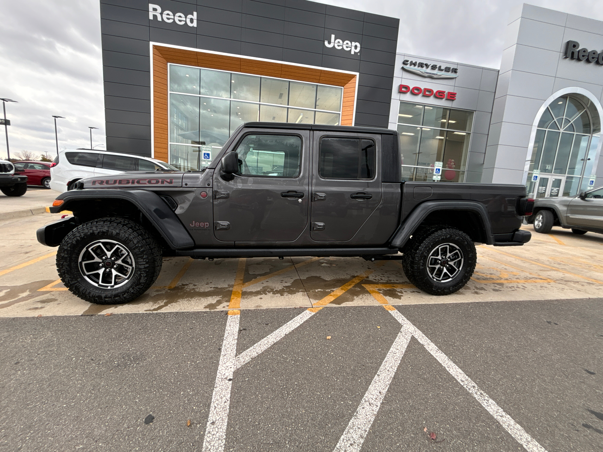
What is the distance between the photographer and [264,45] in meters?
12.4

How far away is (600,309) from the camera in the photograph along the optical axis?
10.6 ft

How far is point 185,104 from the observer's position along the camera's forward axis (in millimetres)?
12977

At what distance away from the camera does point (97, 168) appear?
8.66 m

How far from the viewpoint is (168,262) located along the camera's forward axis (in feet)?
14.6

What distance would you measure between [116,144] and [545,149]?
73.4 ft

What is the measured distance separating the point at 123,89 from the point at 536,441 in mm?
15953

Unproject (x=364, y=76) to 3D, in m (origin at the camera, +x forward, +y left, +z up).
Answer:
(13.44, -3.22, 7.64)

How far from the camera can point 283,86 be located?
13547 mm

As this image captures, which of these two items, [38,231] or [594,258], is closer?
[38,231]

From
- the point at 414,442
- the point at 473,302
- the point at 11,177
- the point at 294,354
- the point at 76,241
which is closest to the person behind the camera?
the point at 414,442

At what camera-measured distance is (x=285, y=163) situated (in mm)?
3123

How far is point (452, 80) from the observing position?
47.4 ft

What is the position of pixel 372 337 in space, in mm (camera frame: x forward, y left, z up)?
(2396, -643, -1013)

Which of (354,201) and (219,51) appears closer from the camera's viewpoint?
(354,201)

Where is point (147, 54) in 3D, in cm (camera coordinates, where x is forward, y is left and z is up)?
(1191, 698, 775)

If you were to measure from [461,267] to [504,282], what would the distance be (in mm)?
1341

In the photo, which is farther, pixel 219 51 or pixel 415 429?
pixel 219 51

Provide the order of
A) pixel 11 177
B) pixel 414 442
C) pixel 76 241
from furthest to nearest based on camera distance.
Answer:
pixel 11 177
pixel 76 241
pixel 414 442

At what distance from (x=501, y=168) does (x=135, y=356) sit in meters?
17.4

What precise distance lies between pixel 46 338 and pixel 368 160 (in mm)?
3603

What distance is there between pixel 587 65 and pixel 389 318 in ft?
66.4

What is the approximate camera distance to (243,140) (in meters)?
3.05
